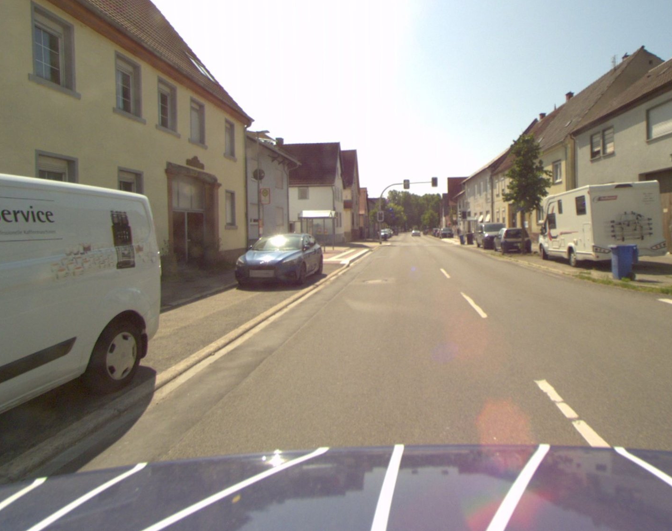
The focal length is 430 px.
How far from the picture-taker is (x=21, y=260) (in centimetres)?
352

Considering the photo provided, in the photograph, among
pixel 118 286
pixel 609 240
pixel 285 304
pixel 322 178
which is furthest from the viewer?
pixel 322 178

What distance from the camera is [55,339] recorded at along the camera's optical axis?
12.5 feet

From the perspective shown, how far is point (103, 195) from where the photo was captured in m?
11.4

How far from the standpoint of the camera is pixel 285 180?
33.1 metres

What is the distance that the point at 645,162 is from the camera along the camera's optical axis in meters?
17.0

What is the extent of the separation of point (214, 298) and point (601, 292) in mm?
9404

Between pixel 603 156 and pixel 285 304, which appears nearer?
pixel 285 304

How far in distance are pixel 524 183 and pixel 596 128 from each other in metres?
5.87

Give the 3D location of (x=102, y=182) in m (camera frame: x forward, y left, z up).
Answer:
(11.45, 5.58, 2.11)

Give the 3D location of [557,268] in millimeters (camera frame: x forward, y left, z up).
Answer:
(15188, -8458, -123)

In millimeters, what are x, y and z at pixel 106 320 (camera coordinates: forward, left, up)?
(4364, 2033, -479)

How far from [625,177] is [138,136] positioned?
20.5m

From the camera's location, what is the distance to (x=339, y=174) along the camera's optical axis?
4500cm

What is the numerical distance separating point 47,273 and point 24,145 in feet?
23.6

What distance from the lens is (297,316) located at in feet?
28.9

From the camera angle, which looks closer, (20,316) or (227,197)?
(20,316)

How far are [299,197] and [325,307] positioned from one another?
34.6m

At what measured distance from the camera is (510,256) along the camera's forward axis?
22166 mm

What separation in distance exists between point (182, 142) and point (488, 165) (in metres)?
41.5

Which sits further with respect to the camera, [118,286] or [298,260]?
[298,260]

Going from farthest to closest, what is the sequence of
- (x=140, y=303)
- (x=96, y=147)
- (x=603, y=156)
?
(x=603, y=156), (x=96, y=147), (x=140, y=303)

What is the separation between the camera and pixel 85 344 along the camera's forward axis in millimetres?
4133
